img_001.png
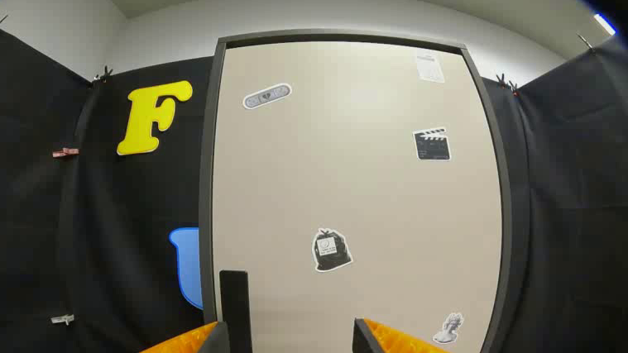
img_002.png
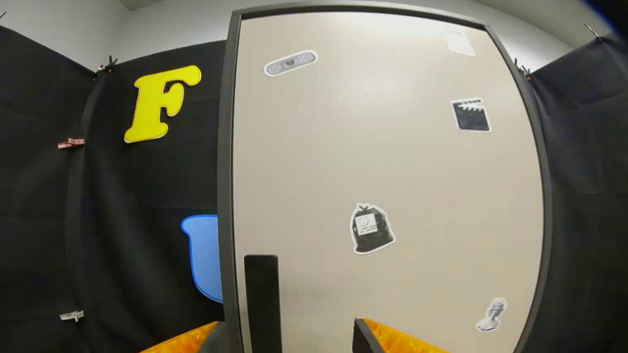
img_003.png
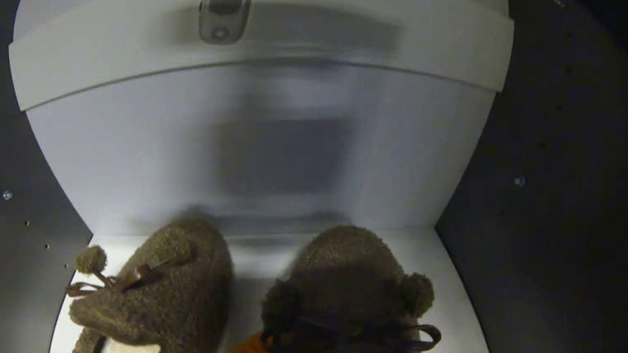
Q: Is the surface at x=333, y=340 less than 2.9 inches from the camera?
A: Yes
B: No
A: B
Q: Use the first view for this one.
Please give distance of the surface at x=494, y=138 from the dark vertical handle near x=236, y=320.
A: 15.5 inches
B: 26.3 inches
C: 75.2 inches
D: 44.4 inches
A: A
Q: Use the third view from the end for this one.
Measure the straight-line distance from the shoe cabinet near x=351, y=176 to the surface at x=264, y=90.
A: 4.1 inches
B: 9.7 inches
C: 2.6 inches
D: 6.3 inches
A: D
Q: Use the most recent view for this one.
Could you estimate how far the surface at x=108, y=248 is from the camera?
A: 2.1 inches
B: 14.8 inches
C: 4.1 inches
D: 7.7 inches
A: D
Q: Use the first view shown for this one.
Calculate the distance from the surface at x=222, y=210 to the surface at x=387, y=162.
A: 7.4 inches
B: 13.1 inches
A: A
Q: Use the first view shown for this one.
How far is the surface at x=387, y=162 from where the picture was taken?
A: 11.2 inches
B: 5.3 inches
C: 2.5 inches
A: A
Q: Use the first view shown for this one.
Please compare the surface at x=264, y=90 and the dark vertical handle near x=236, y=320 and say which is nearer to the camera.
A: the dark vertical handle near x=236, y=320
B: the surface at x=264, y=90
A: A
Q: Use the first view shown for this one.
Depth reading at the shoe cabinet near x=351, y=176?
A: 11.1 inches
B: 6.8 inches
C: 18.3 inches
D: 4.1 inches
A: A
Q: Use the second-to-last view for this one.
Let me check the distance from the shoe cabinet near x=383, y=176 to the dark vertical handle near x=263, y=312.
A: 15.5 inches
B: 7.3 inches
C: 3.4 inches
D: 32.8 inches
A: B
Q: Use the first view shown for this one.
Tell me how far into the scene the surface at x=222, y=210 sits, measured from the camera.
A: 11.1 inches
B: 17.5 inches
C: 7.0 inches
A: A
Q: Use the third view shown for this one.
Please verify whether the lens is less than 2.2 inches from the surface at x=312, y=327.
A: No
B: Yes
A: A
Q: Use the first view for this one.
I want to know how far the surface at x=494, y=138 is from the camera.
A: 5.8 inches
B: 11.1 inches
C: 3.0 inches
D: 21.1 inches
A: B
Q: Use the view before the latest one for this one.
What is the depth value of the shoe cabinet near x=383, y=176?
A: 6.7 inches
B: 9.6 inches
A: B
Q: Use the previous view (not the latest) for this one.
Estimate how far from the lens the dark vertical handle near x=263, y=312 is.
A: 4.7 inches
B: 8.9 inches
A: B
